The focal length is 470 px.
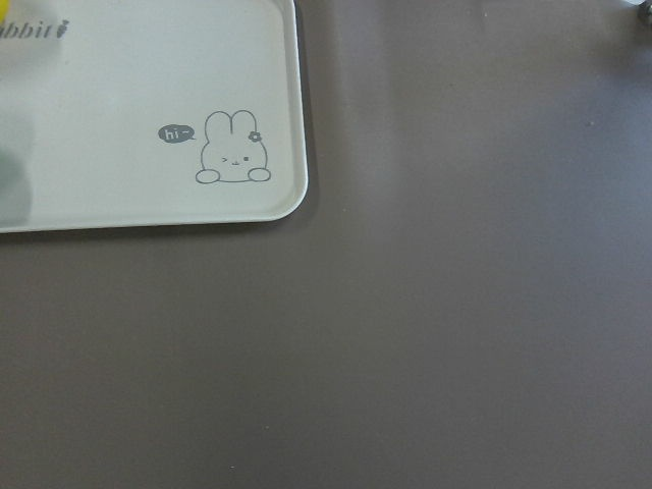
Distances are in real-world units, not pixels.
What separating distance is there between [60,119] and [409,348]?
13.11 inches

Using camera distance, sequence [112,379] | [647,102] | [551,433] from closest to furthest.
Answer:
[112,379] → [551,433] → [647,102]

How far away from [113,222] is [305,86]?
192 millimetres

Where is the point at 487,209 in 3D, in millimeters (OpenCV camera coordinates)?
(136, -32, 402)

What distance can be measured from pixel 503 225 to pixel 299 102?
0.658 ft

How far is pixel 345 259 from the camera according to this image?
1.254 feet

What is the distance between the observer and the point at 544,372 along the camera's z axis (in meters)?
0.38

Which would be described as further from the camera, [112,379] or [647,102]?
[647,102]

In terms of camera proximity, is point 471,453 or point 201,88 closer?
point 471,453

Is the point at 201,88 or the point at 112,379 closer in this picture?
the point at 112,379

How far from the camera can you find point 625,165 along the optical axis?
422 millimetres

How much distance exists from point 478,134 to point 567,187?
3.57 inches

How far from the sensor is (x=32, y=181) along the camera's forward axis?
0.37m

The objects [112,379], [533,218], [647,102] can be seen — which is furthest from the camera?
[647,102]

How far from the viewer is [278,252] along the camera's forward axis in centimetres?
37.8

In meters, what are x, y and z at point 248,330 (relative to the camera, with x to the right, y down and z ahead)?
(-0.060, 0.064, 0.365)

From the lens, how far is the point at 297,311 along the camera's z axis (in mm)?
371

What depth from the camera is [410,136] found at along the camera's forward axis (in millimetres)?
407

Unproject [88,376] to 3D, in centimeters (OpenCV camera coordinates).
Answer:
(-17.5, 9.5, 34.7)

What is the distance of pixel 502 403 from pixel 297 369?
16.4cm

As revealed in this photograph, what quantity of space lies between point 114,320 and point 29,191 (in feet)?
0.40

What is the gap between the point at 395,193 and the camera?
39.7cm

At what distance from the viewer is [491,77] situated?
425mm
